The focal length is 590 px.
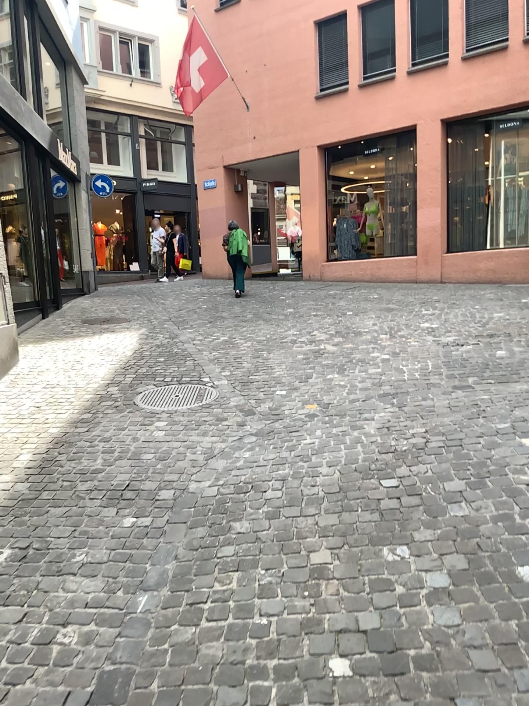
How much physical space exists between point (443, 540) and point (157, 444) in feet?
6.91

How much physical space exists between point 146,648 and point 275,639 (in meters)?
0.47

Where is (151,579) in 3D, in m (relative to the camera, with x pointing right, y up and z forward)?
(-0.48, -1.00, 2.51)

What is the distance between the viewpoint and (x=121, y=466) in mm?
3652

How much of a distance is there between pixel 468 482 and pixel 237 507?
1.18m

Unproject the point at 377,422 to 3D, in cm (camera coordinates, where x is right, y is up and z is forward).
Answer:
(78, -52, 400)

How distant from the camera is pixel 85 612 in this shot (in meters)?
2.32

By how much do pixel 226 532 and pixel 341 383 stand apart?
240 cm

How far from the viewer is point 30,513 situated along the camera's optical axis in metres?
3.12

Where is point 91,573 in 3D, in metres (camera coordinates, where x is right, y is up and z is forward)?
(-0.76, -1.00, 2.57)

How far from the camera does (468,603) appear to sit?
2111 millimetres

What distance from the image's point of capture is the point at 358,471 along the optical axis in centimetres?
327

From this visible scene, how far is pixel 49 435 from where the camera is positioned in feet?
13.7

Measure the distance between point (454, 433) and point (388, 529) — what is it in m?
1.18

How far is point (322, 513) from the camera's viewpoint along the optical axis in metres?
2.88

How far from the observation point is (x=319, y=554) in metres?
2.54

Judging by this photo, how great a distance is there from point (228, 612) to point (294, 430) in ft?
6.20

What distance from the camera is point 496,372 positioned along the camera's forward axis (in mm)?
4715
